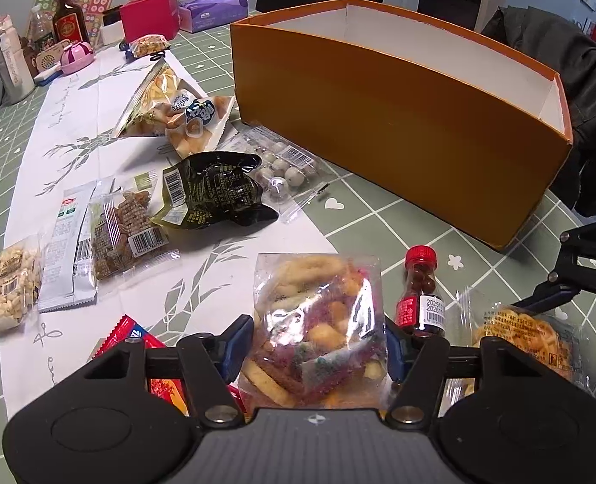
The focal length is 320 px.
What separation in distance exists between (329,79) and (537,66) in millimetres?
256

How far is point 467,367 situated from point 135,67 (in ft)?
2.112

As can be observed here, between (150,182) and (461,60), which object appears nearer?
(150,182)

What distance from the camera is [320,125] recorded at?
260 millimetres

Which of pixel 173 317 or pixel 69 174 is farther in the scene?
pixel 69 174

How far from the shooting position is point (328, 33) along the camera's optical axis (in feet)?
1.148

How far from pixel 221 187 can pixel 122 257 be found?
0.089 meters

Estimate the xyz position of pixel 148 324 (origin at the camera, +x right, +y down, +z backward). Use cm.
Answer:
(-9.9, 5.4, -18.8)

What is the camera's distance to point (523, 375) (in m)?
0.068

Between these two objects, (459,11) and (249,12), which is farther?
(459,11)

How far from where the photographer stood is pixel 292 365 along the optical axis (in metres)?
0.124

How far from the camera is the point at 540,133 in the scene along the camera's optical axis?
5.63 inches

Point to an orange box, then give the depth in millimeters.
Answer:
(399, 106), 201 millimeters

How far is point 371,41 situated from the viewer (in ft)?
1.193

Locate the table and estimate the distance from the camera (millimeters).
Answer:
(399,225), 237 millimeters

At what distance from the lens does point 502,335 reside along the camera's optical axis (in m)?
0.153

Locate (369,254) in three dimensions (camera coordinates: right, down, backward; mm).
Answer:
(51, 9, -221)

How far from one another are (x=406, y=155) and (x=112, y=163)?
0.290m

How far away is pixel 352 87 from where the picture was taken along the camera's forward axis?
0.214 m
